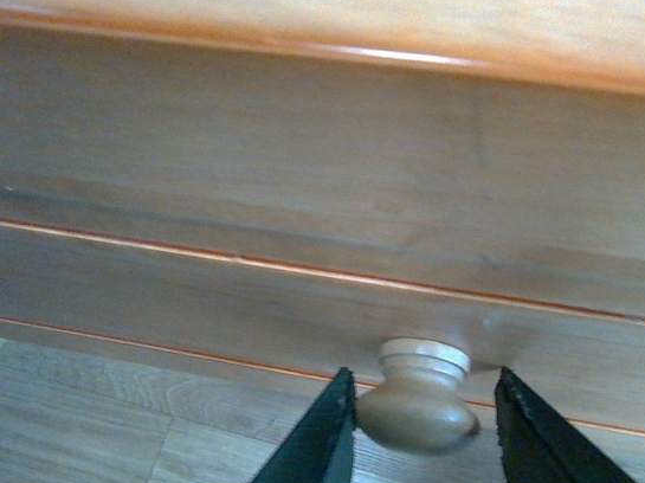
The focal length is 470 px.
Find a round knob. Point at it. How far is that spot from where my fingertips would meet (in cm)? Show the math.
Where the fingertips would meet: at (416, 380), depth ≈ 10.0 cm
Round knob: at (417, 401), depth ≈ 8.4 cm
Forward = object depth - fingertip depth = 8.4 - 10.0 = -1.6 cm
Right of the fingertips ≈ -0.1 cm
Down from the fingertips ≈ 0.0 cm
Distance = sqrt(forward^2 + right^2 + down^2) = sqrt((-1.6)^2 + (-0.1)^2 + 0.0^2) = 1.6 cm
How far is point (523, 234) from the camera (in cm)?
6.3
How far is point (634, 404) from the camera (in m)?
0.105
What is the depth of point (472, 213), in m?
0.062
